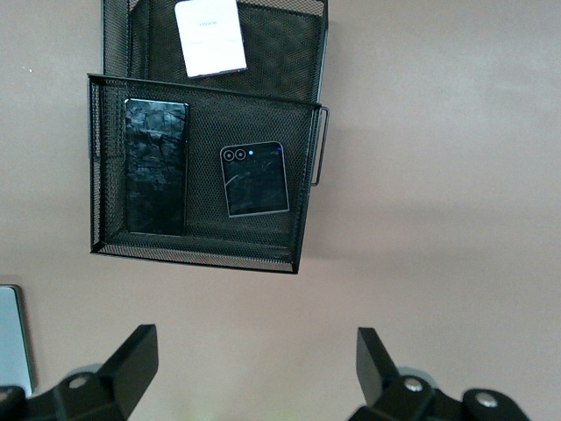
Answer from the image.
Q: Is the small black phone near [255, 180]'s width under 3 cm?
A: No
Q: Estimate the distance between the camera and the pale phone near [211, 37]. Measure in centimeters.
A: 43.7 cm
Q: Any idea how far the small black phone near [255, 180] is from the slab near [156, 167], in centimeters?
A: 11.8 cm
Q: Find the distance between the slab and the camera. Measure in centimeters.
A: 39.6 cm
